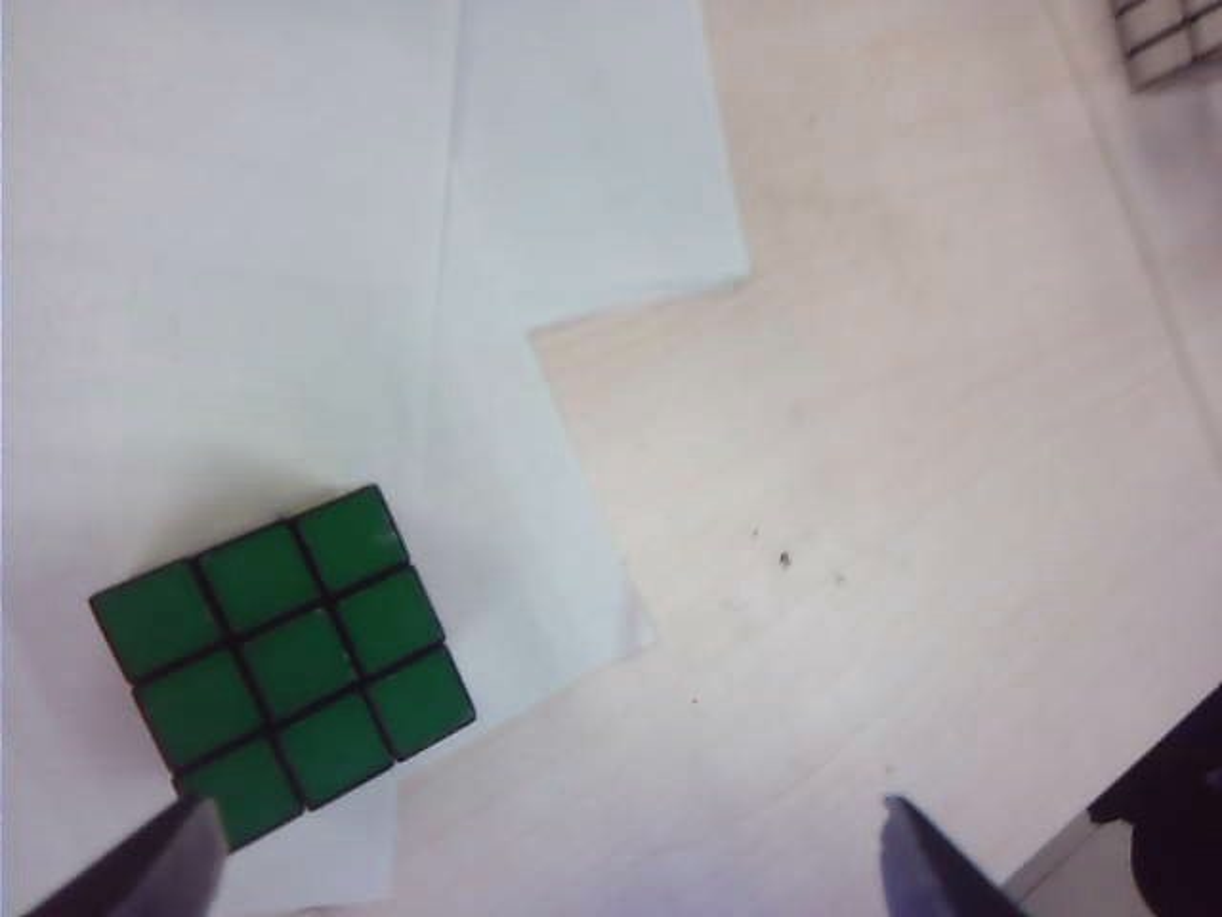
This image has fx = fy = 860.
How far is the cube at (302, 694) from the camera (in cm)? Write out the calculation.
True size ≈ 5.5 cm
Edge pixels: (232, 541), (347, 791)
Size in the image = √((347 - 232)² + (791 - 541)²) = 275 px
Distance from the camera = focal length × true size / size in the image = 860 × 5.5 / 275 = 17.2 cm
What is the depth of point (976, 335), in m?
0.335
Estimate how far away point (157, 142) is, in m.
0.222
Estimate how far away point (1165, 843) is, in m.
0.812
